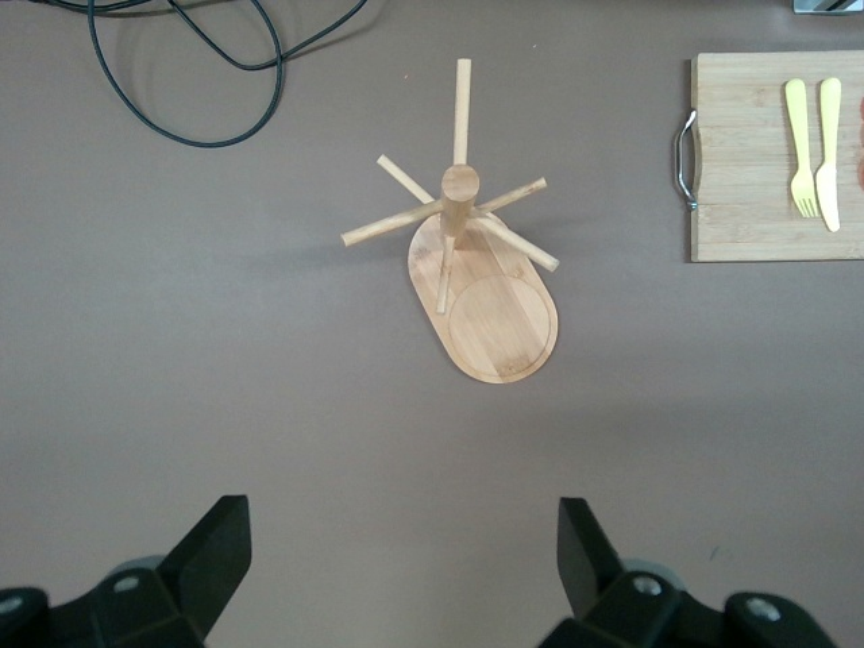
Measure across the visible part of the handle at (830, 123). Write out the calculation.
Actual size: about 9.4 cm
Edges: (830, 78), (830, 162)
Size in pixels = 162 - 78 = 84 px
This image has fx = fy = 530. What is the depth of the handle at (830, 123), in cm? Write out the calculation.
Depth = focal length * actual size / size in pixels = 530 * 9.4 / 84 = 59.3 cm
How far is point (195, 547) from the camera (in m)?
0.120
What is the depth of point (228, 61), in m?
0.612
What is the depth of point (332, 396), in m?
0.630
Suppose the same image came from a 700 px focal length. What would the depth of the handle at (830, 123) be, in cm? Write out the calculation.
Depth = focal length * actual size / size in pixels = 700 * 9.4 / 84 = 78.3 cm
